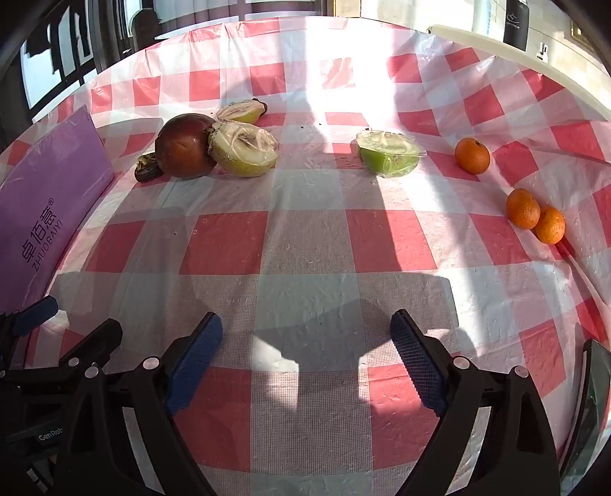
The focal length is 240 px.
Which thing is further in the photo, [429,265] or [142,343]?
[429,265]

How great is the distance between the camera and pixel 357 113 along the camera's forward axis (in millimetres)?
305

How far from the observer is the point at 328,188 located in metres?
0.189

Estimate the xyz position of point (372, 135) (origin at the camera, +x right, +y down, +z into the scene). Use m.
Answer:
(0.059, -0.106, 0.185)

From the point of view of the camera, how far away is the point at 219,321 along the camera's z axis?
4.28 inches

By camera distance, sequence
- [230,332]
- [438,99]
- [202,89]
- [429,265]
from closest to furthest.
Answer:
[230,332] → [429,265] → [438,99] → [202,89]

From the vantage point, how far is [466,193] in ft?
0.627

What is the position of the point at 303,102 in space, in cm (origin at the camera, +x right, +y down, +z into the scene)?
(-0.4, -24.2, 31.9)

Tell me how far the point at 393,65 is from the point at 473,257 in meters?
0.333

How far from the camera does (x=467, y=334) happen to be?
4.32 inches

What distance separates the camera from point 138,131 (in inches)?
11.62

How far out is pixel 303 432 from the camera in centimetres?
8.5

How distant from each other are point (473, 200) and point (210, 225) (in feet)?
0.784

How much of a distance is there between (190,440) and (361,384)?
91mm

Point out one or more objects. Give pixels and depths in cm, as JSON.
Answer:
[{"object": "dark red fruit", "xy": [186, 147], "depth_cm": 16.4}, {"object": "worktop", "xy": [305, 244], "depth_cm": 15.3}]

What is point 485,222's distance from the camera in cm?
16.6

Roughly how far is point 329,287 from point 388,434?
0.087 m

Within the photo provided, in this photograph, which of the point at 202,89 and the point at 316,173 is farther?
the point at 202,89
